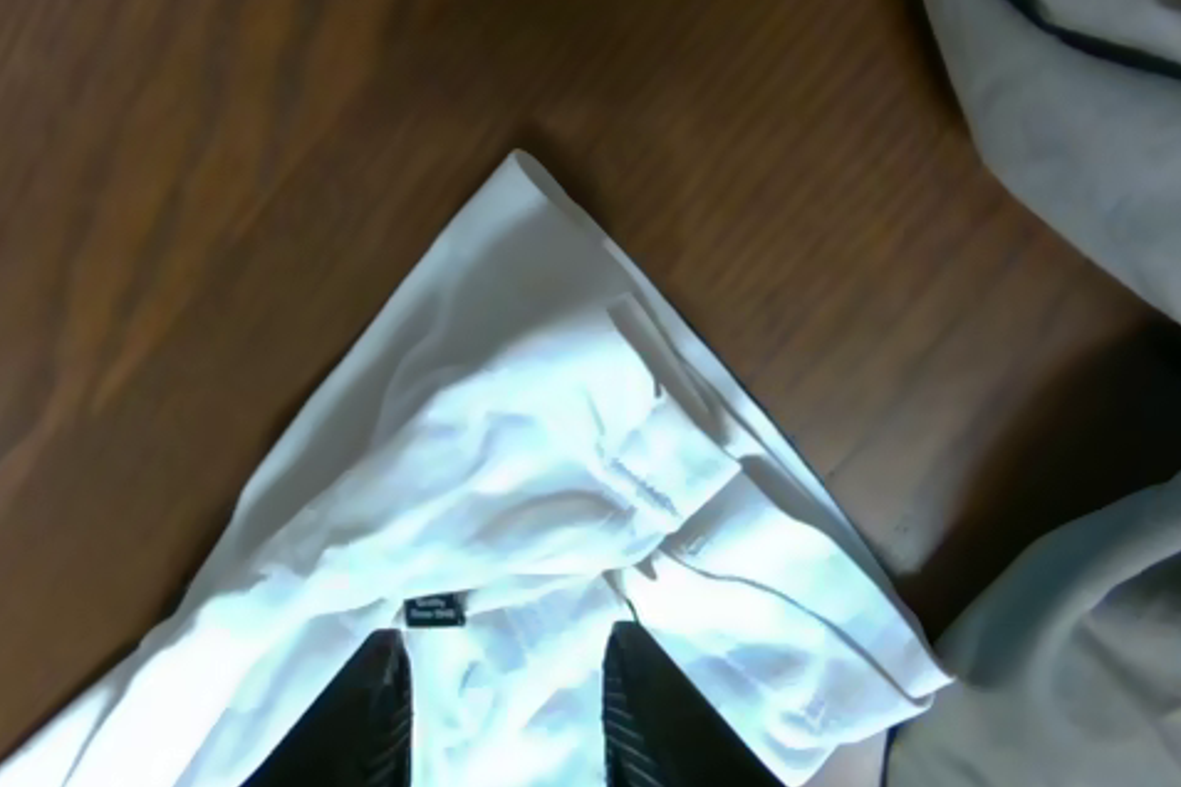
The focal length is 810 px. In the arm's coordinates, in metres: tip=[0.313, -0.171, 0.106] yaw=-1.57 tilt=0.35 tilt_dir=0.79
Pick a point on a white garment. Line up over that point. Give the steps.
White garment: pixel (533, 491)
Going straight down, the gripper lands at: (610, 464)
Offset right in the image: about -0.018 m
Offset up in the image: about -0.008 m
Image right, in the arm's axes = (cos(yaw), sin(yaw)) = (cos(-1.57), sin(-1.57)) = (0.001, -1.000)
Image up, in the arm's axes = (-sin(yaw), cos(yaw)) = (1.000, 0.001)
Move = offset right * image right + offset up * image up = -0.018 * (0.001, -1.000) + (-0.008) * (1.000, 0.001) = (-0.008, 0.018) m
Target = tip + move = (0.313, -0.171) + (-0.008, 0.018) = (0.305, -0.153) m
Distance to move = sqrt((-0.008)^2 + 0.018^2) = 0.01970 m
Lined up to begin with (within 0.02 m)? 0.01970 < 0.02, so yes
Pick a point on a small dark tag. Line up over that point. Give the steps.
Small dark tag: pixel (434, 612)
Going straight down, the gripper lands at: (610, 464)
Offset right in the image: about -0.048 m
Offset up in the image: about -0.048 m
Image right, in the arm's axes = (cos(yaw), sin(yaw)) = (cos(-1.57), sin(-1.57)) = (0.001, -1.000)
Image up, in the arm's axes = (-sin(yaw), cos(yaw)) = (1.000, 0.001)
Move = offset right * image right + offset up * image up = -0.048 * (0.001, -1.000) + (-0.048) * (1.000, 0.001) = (-0.048, 0.048) m
Target = tip + move = (0.313, -0.171) + (-0.048, 0.048) = (0.265, -0.123) m
Distance to move = sqrt((-0.048)^2 + 0.048^2) = 0.068 m
Lined up to begin with (within 0.02 m)? 0.068 >= 0.02, so no
